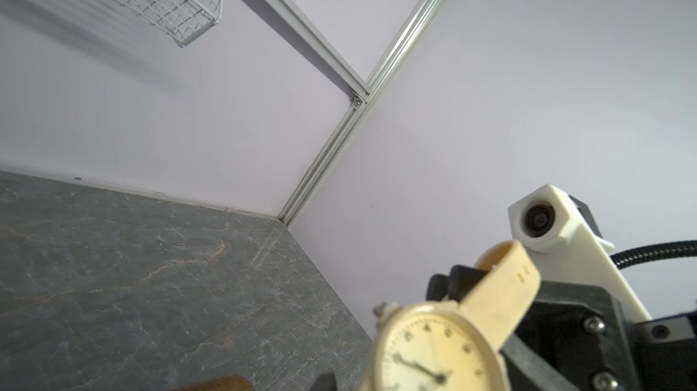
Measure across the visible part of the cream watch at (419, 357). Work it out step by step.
Real span ≈ 3.1 cm
Endpoints: (371, 348), (506, 374)
Span in pixels = √((506 - 371)² + (374 - 348)²) = 137 px
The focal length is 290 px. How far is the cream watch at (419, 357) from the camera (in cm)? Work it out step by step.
Distance = focal length · real span / span in pixels = 290 · 3.1 / 137 = 6.6 cm
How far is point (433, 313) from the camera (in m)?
0.071
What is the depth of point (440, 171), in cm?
66.1
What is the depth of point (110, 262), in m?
0.361
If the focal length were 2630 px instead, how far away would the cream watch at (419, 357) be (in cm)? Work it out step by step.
Distance = focal length · real span / span in pixels = 2630 · 3.1 / 137 = 59.5 cm
